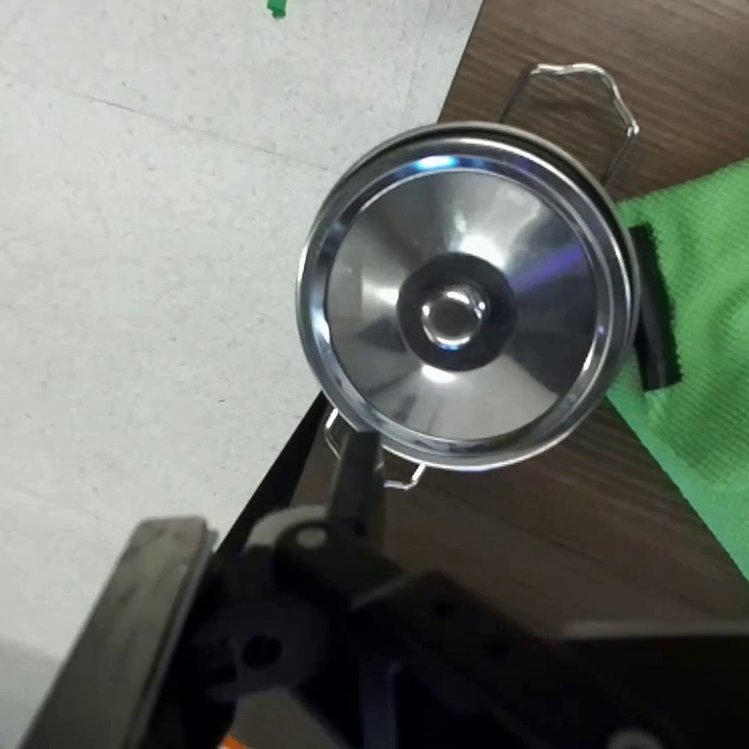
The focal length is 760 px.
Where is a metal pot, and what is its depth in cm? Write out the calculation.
Position in the image: (469, 277)
Endpoints: (440, 125), (528, 457)
Size in the image = √((528 − 440)² + (457 − 125)²) = 343 px
True size ≈ 9.8 cm
Depth = focal length × true size ÷ size in the image = 760 × 9.8 ÷ 343 = 21.7 cm
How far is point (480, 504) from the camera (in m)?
0.278
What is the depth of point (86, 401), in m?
1.199
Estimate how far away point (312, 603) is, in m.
0.105
